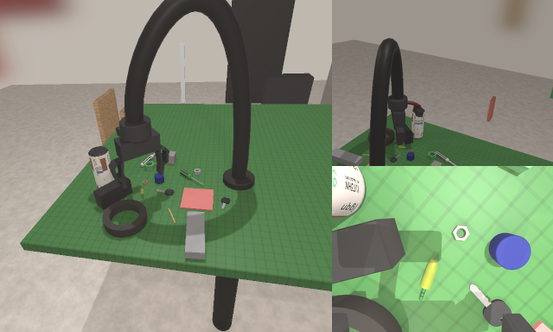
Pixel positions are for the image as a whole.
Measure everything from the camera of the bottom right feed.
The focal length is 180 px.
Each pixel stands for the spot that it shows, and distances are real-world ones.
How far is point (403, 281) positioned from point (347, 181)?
0.10 meters

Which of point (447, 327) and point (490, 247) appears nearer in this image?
point (490, 247)

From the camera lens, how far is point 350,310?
152mm

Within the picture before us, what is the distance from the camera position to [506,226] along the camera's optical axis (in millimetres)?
164

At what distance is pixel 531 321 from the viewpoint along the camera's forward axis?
182 millimetres

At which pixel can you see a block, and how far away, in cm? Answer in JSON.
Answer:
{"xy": [365, 249], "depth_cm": 11.8}

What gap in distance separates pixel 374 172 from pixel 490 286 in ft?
0.49

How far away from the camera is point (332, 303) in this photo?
0.514 feet

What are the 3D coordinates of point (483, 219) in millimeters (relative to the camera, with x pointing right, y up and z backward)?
(37, 27, -163)

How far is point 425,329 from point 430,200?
12.8cm

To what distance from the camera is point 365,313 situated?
6.08 inches

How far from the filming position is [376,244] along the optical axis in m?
0.12

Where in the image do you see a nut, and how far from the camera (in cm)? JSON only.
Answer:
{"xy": [466, 234], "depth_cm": 15.8}

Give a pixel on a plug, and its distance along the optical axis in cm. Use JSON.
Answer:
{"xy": [428, 277], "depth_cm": 16.2}

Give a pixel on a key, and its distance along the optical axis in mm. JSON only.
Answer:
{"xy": [491, 307], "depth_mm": 175}

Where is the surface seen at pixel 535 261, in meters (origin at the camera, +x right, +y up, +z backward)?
(0.089, -0.012, -0.171)

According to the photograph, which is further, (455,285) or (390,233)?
(455,285)

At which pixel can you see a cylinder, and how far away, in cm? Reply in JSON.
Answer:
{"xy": [509, 250], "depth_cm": 14.5}

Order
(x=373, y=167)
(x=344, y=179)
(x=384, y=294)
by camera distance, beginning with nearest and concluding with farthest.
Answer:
(x=344, y=179) → (x=373, y=167) → (x=384, y=294)

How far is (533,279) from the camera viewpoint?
17.4 cm

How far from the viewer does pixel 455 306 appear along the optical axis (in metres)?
0.18

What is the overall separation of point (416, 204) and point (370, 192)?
0.04 meters
